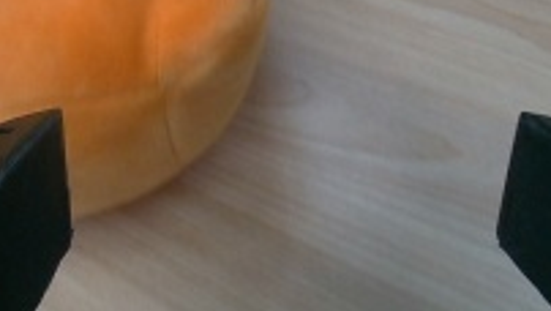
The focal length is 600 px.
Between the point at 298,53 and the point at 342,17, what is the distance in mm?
22

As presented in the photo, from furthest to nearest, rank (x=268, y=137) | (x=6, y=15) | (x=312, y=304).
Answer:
(x=268, y=137) > (x=312, y=304) > (x=6, y=15)

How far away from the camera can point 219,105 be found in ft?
0.472

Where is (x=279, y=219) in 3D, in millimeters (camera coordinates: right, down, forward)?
(1, 20, 187)

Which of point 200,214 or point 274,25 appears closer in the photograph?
point 200,214

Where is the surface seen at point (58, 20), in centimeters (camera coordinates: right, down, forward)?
(-4.3, -2.7, 11.3)

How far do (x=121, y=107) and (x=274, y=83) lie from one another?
93mm

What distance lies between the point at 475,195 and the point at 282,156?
60mm

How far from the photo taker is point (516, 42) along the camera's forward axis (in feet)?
0.675

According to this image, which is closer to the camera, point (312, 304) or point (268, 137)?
point (312, 304)

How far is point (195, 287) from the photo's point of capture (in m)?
0.181

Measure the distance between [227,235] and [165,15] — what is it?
0.086m

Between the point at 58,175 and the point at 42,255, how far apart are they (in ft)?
0.041

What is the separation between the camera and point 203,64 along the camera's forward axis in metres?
0.125

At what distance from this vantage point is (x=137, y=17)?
4.65 inches

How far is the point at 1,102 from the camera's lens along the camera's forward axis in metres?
0.113

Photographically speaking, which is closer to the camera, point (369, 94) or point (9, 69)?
point (9, 69)

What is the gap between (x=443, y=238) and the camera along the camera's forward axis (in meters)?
0.180

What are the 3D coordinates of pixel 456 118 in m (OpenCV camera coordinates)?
(0.058, -0.012, 0.196)

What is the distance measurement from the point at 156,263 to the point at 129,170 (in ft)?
0.181

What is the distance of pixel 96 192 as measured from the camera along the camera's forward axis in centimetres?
14.0

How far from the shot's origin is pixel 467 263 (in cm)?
17.6

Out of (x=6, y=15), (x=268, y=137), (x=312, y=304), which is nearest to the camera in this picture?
(x=6, y=15)
